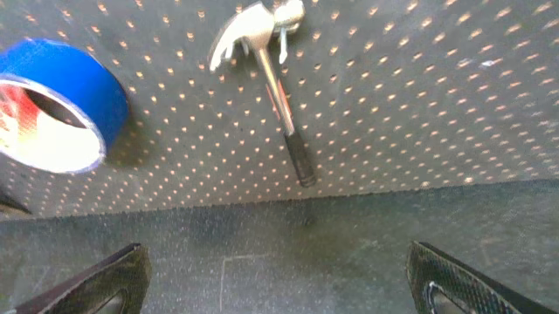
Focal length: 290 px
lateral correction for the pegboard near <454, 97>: Right.
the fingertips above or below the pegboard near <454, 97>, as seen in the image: Below.
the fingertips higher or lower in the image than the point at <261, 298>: Higher.
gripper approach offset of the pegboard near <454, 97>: 17.5 centimeters.
